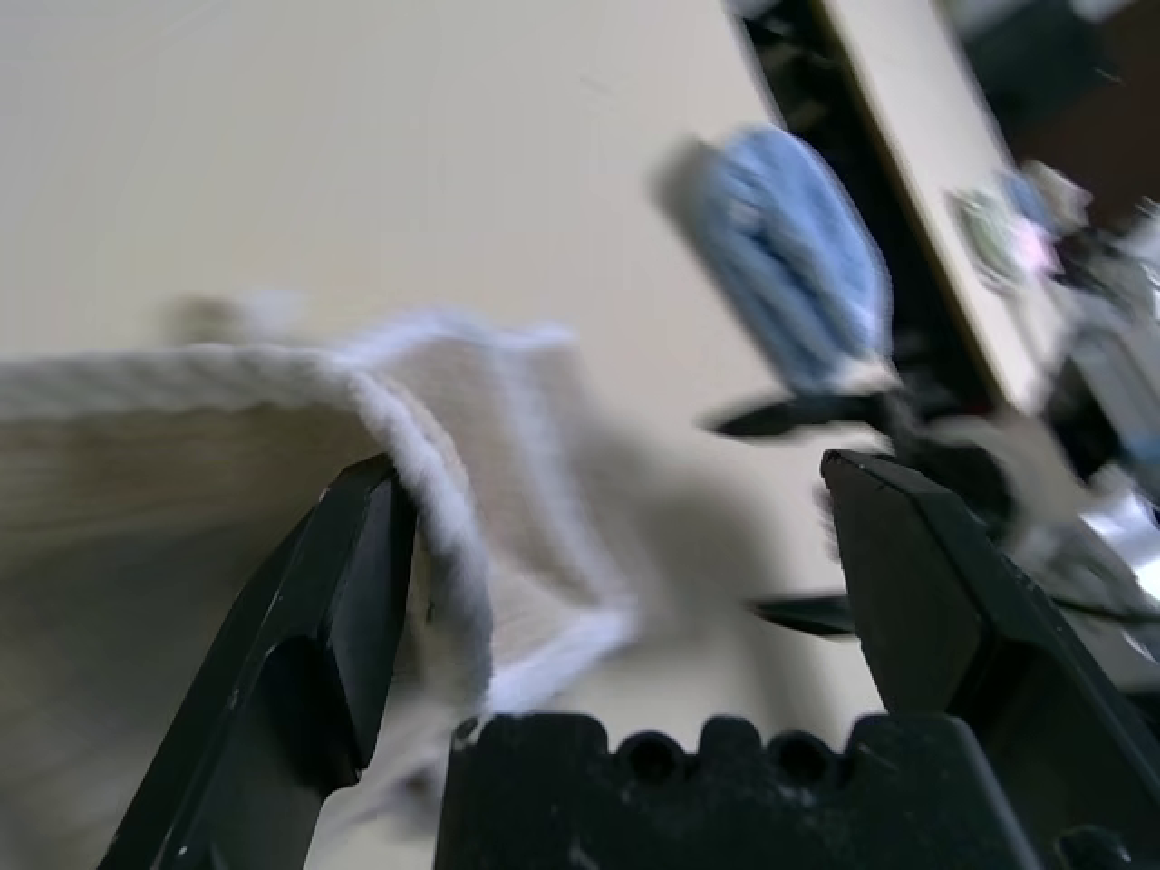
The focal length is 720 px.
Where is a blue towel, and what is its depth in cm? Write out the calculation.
Location: (791, 252)
Endpoints: (727, 150), (858, 358)
Apparent size = √((858 - 727)² + (358 - 150)²) = 246 px
True size ≈ 14.9 cm
Distance from the camera = focal length · true size / apparent size = 720 · 14.9 / 246 = 43.6 cm
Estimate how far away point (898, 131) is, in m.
0.973
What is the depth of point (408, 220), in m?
0.270
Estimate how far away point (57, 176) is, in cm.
19.0
